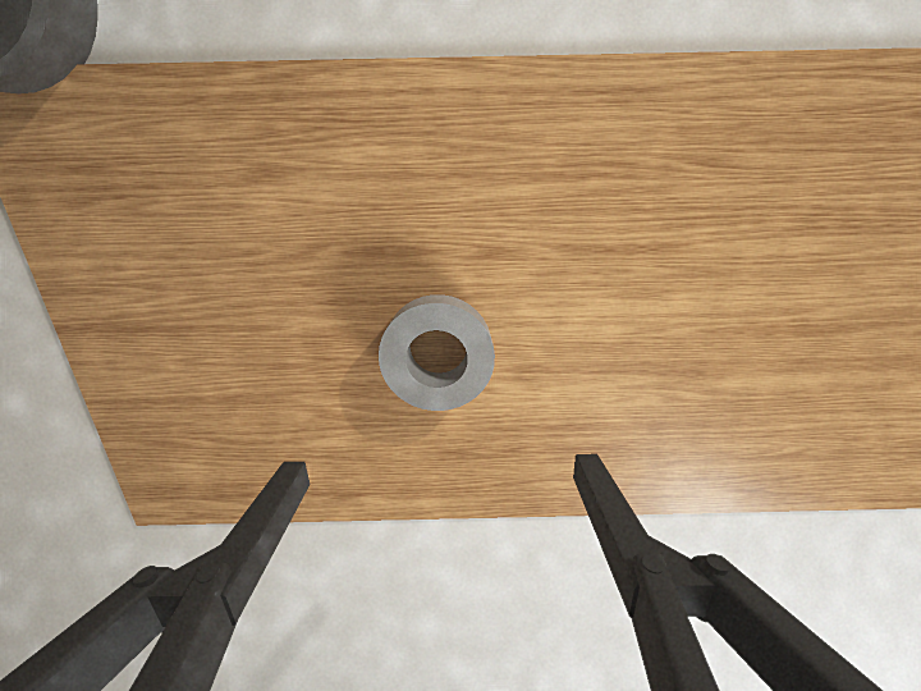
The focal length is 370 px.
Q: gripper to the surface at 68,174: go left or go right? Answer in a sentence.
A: For alignment with the surface at 68,174, the direction of travel is left.
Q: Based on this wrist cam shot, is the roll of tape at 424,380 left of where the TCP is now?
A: yes
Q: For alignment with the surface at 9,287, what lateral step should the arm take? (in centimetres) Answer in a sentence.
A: For the fingers to line up with the surface at 9,287, the hand should shift 23.4 cm to the left.
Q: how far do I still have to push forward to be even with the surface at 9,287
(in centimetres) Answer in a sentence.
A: Along where the gripper points, the separation between its tips and the surface at 9,287 is 9.0 cm.
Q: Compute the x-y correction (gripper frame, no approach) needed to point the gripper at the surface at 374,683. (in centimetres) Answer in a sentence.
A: To aim the arm at the surface at 374,683, jog it 6.7 cm to the left and 29.6 cm down.
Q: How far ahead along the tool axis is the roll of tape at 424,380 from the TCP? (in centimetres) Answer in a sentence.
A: Depth-wise, along the approach, the roll of tape at 424,380 lies in front of the fingers by 7.4 cm.
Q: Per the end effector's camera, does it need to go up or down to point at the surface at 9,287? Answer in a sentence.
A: Seen from the hand camera, aiming at the surface at 9,287 calls for a shift up.
